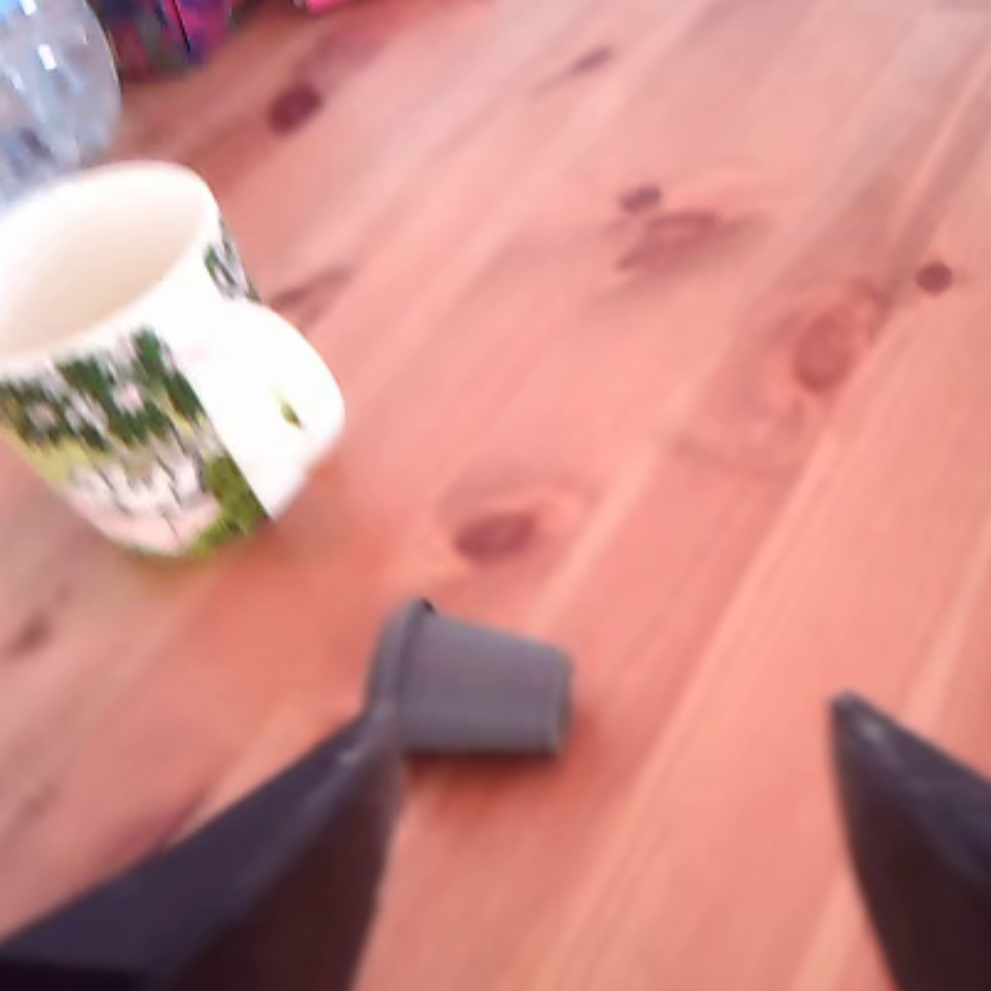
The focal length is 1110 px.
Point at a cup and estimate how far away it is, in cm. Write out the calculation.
Location: (225, 405)
Edge pixels: (18, 205), (237, 536)
Size in the image = sqrt((237 - 18)^2 + (536 - 205)^2) = 397 px
True size ≈ 11.0 cm
Depth = focal length * true size / size in the image = 1110 * 11.0 / 397 = 30.8 cm
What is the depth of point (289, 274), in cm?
40.8
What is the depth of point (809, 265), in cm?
34.3
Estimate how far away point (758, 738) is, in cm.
24.4
